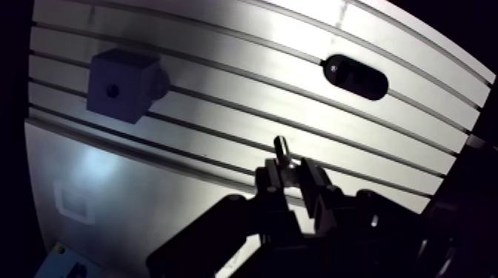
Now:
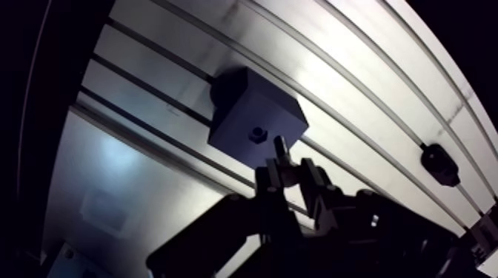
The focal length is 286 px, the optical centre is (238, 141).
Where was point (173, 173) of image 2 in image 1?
[98, 151]
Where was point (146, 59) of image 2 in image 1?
[57, 69]
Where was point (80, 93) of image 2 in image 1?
[31, 108]
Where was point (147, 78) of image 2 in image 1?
[61, 82]
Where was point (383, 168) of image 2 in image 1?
[281, 98]
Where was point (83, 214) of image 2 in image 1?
[59, 208]
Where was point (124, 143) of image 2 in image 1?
[61, 135]
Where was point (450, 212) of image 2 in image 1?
[416, 136]
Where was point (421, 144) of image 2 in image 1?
[320, 62]
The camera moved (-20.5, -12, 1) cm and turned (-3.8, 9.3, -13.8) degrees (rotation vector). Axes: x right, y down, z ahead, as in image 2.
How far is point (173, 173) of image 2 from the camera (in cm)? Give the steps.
Match in image 1: (98, 151)
Lens distortion: too large to triangulate
Depth by eye ≈ 38.2 cm
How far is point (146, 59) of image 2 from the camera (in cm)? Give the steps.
Match in image 1: (57, 69)
Lens distortion: too large to triangulate
Depth by eye ≈ 31.5 cm
